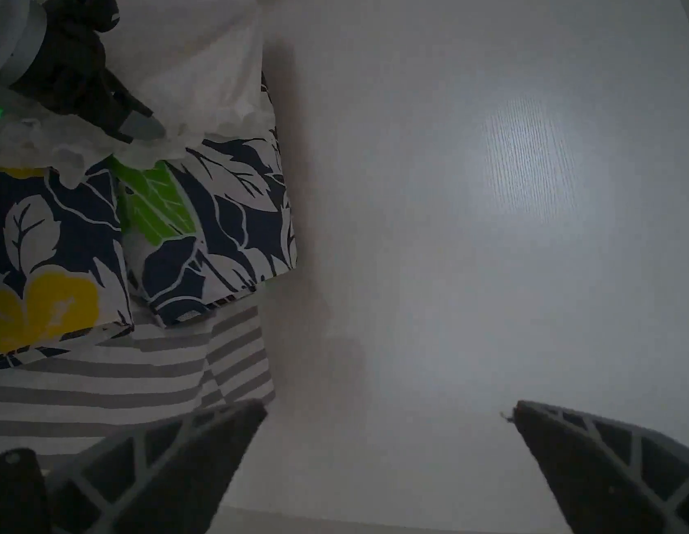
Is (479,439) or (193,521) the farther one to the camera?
(479,439)

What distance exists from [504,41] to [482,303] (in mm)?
336

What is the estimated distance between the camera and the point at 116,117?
35.9 cm

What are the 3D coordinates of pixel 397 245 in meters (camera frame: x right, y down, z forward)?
(0.069, -0.030, 0.524)

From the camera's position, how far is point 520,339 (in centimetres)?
44.2

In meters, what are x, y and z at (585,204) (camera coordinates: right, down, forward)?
(0.272, -0.075, 0.419)

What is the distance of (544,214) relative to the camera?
1.441ft

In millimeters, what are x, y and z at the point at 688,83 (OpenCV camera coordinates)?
(386, -217, 369)

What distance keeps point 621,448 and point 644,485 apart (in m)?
0.013

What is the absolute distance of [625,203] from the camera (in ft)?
1.304

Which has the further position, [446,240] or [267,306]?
[267,306]

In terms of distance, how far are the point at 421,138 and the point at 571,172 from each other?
19.4cm

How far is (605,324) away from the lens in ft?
1.307

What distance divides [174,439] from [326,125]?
56.3 centimetres

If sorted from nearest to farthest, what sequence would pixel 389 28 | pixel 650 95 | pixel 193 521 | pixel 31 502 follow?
pixel 31 502
pixel 193 521
pixel 650 95
pixel 389 28

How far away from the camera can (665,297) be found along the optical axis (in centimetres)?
37.0

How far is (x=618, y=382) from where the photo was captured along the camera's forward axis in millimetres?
386

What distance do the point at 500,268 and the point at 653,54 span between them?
0.314m

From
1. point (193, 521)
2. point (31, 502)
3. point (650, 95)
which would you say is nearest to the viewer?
point (31, 502)

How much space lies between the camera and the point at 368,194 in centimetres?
55.0

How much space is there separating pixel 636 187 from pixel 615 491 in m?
0.449

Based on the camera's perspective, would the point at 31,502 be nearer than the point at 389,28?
Yes

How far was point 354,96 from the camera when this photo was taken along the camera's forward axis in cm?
57.1
